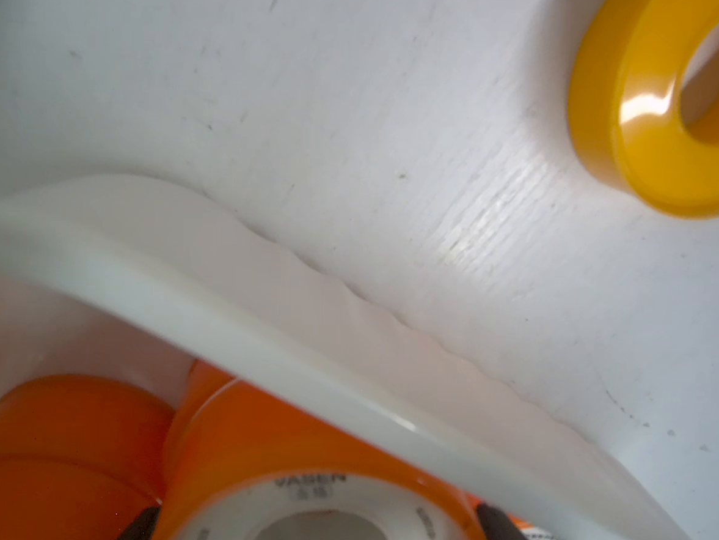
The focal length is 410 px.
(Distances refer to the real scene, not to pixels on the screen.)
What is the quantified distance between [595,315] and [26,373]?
0.172 metres

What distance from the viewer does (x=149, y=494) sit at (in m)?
0.104

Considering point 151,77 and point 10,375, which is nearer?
point 151,77

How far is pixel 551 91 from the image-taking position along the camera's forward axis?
10.3 centimetres

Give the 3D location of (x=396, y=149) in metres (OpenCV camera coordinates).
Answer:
(0.009, -0.027, 0.104)

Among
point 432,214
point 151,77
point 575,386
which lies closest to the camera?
point 151,77

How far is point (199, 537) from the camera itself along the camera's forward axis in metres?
0.073

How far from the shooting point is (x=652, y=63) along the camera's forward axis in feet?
0.292

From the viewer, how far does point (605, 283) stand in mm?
126

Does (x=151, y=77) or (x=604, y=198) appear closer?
(x=151, y=77)

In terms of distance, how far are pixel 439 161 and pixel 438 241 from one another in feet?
0.066

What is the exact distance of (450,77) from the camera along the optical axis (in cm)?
9.9

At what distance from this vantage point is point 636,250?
0.123 metres

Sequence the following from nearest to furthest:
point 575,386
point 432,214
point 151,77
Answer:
point 151,77 → point 432,214 → point 575,386

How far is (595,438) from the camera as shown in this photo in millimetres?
153

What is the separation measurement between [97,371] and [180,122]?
0.073m

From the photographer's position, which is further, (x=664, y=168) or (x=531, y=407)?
(x=531, y=407)

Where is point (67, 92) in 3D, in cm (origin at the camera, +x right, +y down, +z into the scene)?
(-6.6, -3.7, 9.1)

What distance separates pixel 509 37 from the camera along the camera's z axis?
98 millimetres

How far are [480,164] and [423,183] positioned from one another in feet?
0.049

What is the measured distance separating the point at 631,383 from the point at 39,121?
0.187 m

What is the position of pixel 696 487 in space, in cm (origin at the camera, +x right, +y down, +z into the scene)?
(13.5, 8.3, 17.0)

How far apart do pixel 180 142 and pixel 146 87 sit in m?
0.012
